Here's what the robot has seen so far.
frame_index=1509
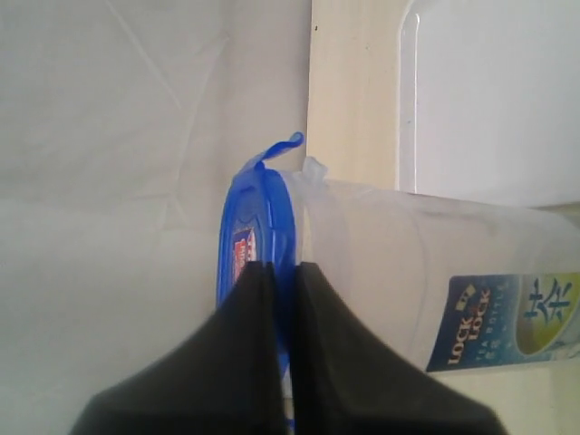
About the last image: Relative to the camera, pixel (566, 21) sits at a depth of 0.245m.
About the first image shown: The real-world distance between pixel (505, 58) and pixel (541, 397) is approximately 0.200m.
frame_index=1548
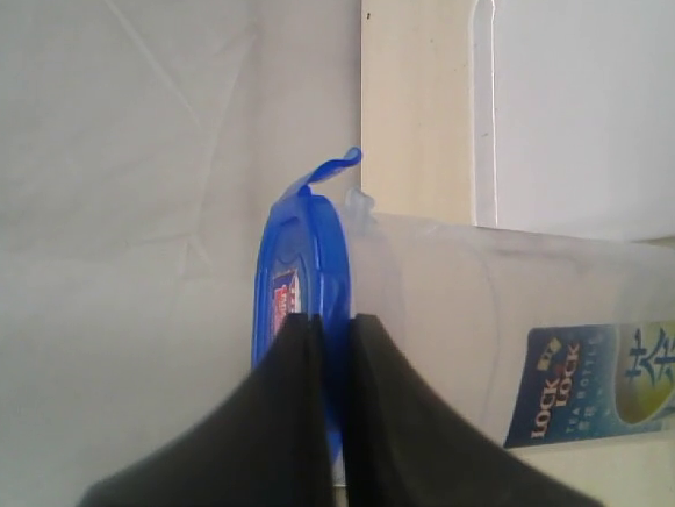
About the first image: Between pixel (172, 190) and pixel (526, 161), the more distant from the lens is pixel (172, 190).
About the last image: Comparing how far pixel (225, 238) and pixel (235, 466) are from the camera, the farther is pixel (225, 238).
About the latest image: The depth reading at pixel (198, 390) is 0.555m.
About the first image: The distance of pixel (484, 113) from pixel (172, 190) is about 0.384m.
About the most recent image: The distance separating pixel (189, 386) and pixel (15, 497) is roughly 0.165m.
